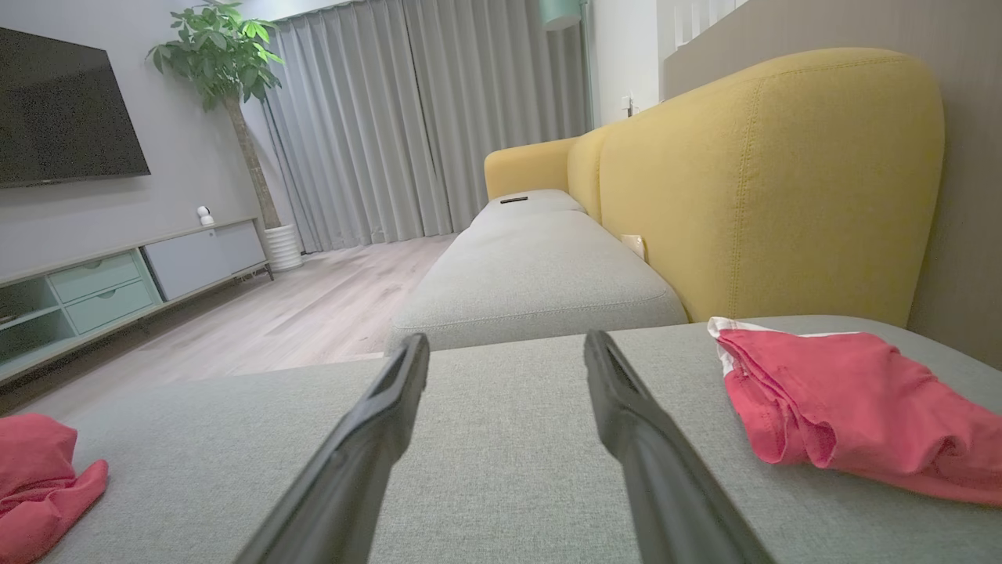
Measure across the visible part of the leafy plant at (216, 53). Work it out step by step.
True size ≈ 76.9 cm
Opposite edges: (156, 66), (266, 44)
Apparent size = √((266 − 156)² + (66 − 44)²) = 112 px
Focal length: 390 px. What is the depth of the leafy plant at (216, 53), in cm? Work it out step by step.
Distance = focal length × true size ÷ apparent size = 390 × 76.9 ÷ 112 = 267.8 cm
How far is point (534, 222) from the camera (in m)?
1.333
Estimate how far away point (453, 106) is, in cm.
350.0
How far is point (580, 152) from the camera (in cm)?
201.1
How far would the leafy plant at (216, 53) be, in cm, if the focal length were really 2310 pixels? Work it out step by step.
Distance = focal length × true size ÷ apparent size = 2310 × 76.9 ÷ 112 = 1586.1 cm
